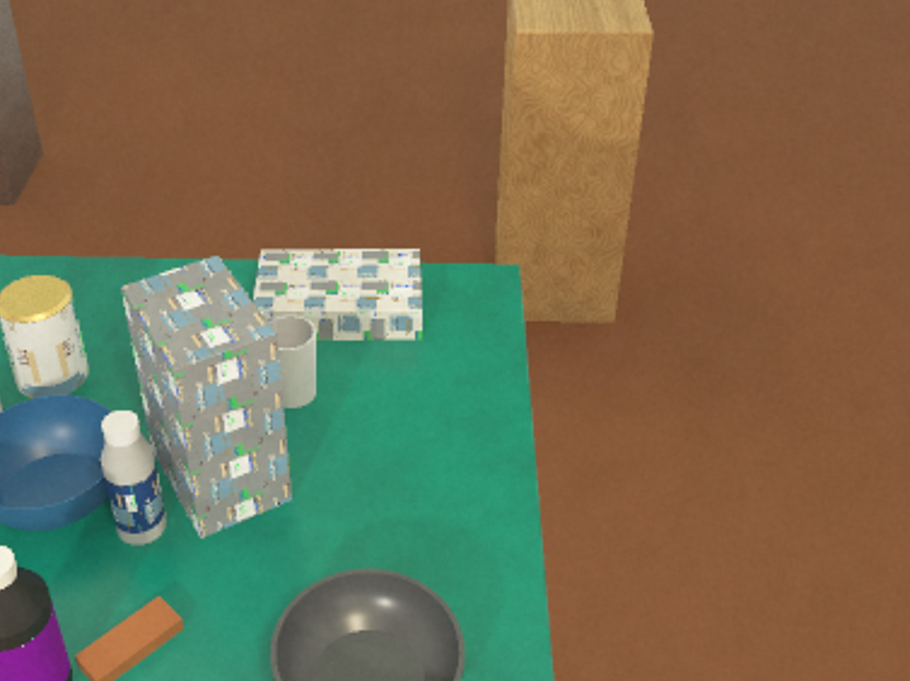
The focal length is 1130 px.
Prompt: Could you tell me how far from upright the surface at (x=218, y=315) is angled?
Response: 90°

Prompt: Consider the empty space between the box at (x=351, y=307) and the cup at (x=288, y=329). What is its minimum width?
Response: 5.4 centimetres

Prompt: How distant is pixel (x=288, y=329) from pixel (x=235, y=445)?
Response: 19.5 centimetres

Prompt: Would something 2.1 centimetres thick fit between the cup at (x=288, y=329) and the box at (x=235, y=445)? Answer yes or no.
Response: yes

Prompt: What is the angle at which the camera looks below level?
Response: 40°

